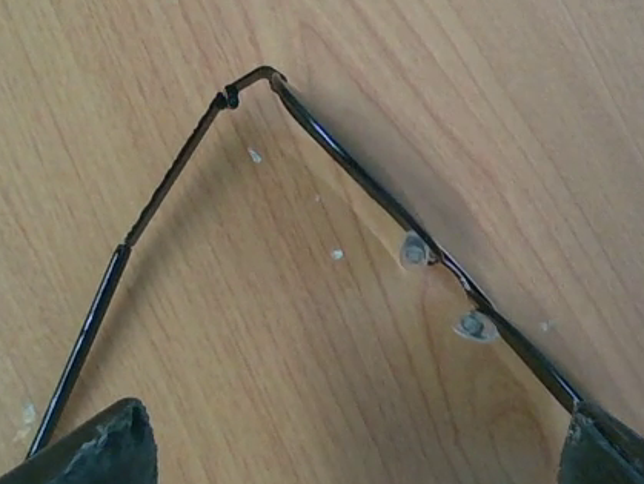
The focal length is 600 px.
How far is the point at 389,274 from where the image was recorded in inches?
6.71

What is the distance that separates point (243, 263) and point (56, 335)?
48 millimetres

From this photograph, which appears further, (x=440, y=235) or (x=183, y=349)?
(x=440, y=235)

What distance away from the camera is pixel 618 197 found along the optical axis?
195 millimetres

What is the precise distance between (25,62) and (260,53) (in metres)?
0.061

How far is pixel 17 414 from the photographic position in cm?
14.2

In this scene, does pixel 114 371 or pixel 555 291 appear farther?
pixel 555 291

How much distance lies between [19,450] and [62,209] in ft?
0.186

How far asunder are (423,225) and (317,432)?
65 mm

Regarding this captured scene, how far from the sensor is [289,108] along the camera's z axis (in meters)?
0.170

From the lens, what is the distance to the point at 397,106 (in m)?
0.180

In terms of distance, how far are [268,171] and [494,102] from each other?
0.255 feet

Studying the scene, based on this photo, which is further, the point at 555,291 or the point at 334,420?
the point at 555,291

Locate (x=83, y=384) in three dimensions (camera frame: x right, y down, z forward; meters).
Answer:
(-0.056, 0.034, 0.146)

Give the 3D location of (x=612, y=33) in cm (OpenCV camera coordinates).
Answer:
(10.4, -7.5, 20.7)

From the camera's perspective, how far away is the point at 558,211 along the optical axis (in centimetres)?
18.9

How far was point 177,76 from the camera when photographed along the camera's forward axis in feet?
0.539

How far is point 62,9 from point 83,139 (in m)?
0.036

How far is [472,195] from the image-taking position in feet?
0.595

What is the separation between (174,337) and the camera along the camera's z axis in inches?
6.03

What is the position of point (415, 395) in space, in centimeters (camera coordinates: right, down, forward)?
(2.6, 4.2, 16.7)
